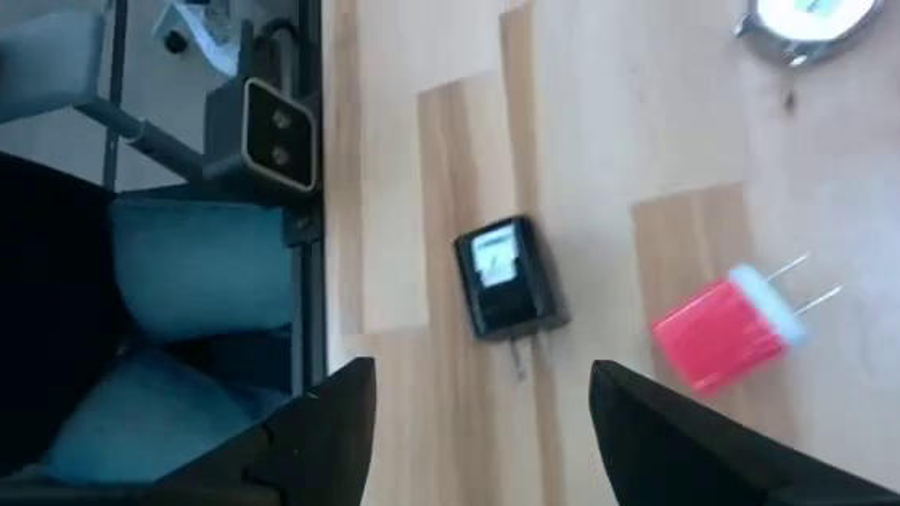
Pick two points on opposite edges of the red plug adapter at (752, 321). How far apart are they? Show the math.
Real size ≈ 2.6 cm
Edges: (726, 279), (774, 357)
Apparent size = sqrt((774 - 726)^2 + (357 - 279)^2) = 92 px
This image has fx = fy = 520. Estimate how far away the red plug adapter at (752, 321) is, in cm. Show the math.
Distance from the camera = focal length * real size / apparent size = 520 * 2.6 / 92 = 14.7 cm
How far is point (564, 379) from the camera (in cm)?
19.8
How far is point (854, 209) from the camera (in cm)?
16.6
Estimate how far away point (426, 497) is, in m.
0.215
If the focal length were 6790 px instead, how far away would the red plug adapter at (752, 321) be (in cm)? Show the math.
Distance from the camera = focal length * real size / apparent size = 6790 * 2.6 / 92 = 191.9 cm
